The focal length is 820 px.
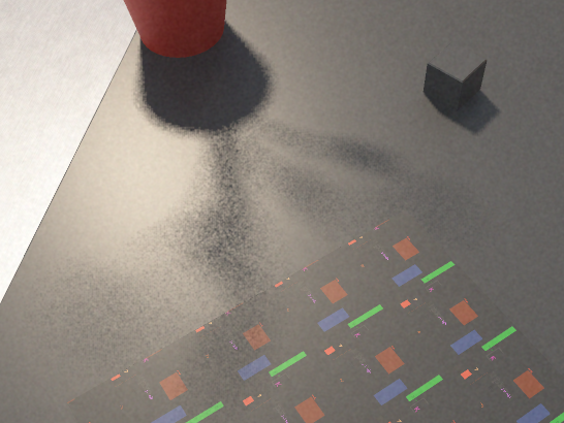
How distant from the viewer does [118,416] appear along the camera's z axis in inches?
17.73

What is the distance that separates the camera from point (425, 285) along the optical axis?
0.494 meters

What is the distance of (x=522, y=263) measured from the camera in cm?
52.9

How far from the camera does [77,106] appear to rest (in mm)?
1498

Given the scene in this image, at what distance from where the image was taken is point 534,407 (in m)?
0.445

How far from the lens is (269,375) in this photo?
1.515 ft

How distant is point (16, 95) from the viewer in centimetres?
152.0

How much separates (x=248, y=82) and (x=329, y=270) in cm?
20.0

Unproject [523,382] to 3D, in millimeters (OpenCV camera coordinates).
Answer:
(134, 95, 454)

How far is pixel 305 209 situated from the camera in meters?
0.561

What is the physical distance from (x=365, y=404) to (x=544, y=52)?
1.134ft

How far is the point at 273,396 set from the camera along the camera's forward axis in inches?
17.87

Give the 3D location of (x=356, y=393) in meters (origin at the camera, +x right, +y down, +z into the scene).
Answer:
(0.041, 0.101, 0.453)

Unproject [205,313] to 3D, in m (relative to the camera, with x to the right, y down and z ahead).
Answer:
(-0.048, 0.064, 0.515)

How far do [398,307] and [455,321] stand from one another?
34 mm
